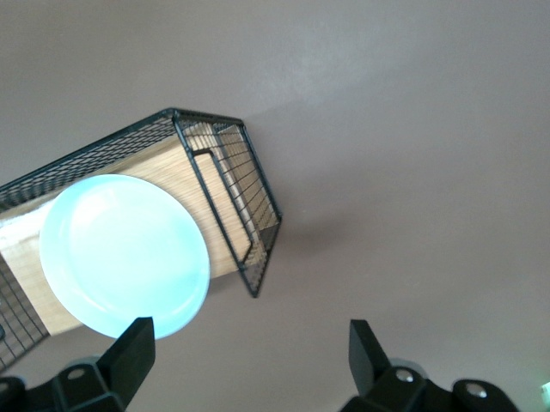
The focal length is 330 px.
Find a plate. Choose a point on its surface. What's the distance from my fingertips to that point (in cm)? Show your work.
Where the fingertips would meet: at (255, 328), depth ~ 16.4 cm
Plate: at (125, 253), depth ~ 35.5 cm
Forward = object depth - fingertip depth = 35.5 - 16.4 = 19.1 cm
Right of the fingertips ~ -15.2 cm
Down from the fingertips ~ -1.0 cm
Straight-line distance = sqrt(forward**2 + right**2 + down**2) = sqrt(19.1**2 + (-15.2)**2 + (-1.0)**2) = 24.4 cm
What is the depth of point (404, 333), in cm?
52.8
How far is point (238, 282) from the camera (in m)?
0.54
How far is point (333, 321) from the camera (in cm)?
53.5
